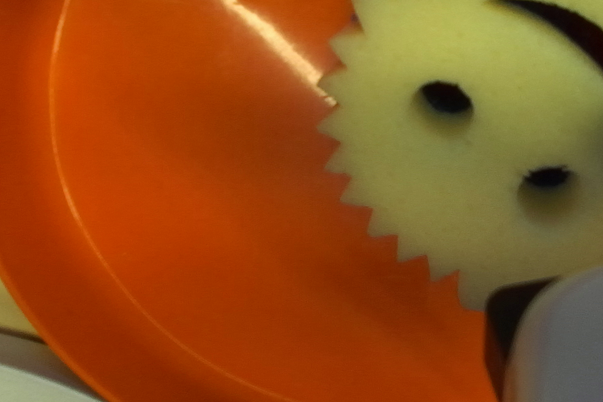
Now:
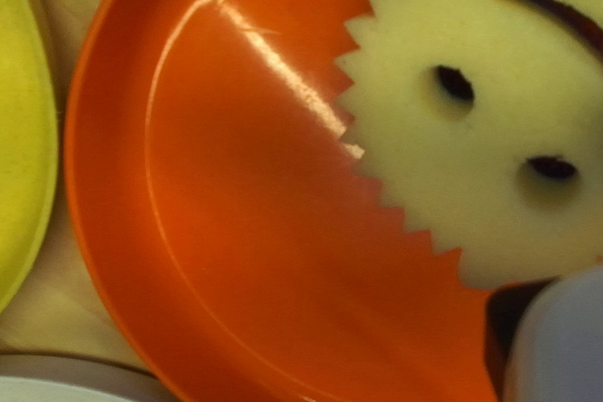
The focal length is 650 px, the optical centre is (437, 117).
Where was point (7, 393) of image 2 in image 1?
out of view
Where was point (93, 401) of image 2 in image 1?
[8, 377]
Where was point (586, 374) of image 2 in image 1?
on the gripper
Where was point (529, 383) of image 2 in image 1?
on the gripper
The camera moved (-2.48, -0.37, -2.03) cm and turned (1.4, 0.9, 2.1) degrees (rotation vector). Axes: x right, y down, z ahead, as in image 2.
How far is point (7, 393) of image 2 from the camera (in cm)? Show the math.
Match in image 1: out of view, so can't triangulate
Estimated depth ≈ 26.2 cm
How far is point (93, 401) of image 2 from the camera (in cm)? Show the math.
Match in image 1: (8, 377)
Lens distortion: small
With the camera's turn undone = (8, 377) rotated by (-1.4, -0.9, -2.1) degrees = (-1, 415)
Shift in x = -1 − 93 = -94 px
Pixels from centre = -1 − 437 = -438 px
Depth = (focal length × move right − pixels from centre × move ahead) ÷ shift = (650 × (-2.48) − (-438) × (-2.03)) ÷ (-94) = (-1612 − 889.14) ÷ (-94) = -2501.14 ÷ (-94) = 26.6 cm
